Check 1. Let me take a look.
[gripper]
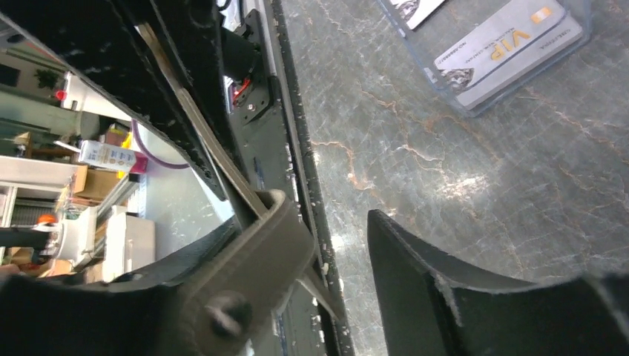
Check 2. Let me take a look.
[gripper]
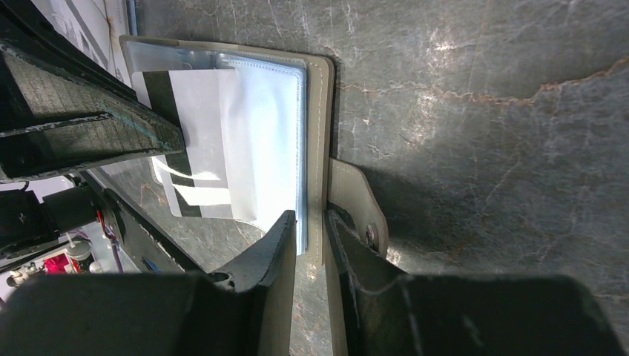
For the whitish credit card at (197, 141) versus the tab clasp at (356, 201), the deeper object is the whitish credit card.
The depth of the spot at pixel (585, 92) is 75 millimeters.
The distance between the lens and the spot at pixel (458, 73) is 93 millimeters.
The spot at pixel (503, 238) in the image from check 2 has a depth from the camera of 101 millimeters.
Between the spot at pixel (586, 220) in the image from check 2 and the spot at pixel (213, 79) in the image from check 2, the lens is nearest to the spot at pixel (586, 220) in the image from check 2.
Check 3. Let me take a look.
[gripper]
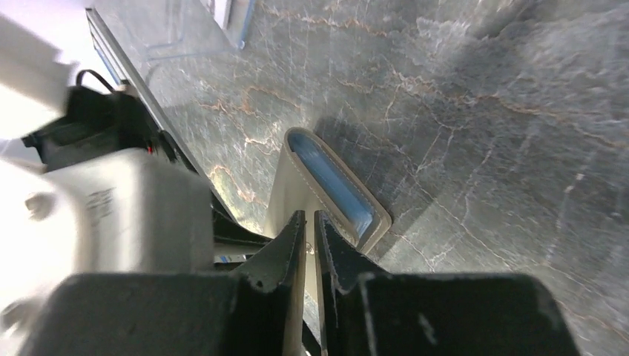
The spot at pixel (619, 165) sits 87 millimeters from the camera.
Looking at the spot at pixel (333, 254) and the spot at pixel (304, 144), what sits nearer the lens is the spot at pixel (333, 254).
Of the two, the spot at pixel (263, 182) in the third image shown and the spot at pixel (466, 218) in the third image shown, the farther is the spot at pixel (263, 182) in the third image shown.
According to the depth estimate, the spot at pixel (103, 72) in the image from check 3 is 635 millimeters from the camera.
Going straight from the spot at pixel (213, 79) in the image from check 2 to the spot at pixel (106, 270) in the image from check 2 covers 795 millimeters.
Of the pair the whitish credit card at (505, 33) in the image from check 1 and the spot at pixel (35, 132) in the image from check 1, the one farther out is the spot at pixel (35, 132) in the image from check 1.
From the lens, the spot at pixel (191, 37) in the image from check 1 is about 87 millimeters away.
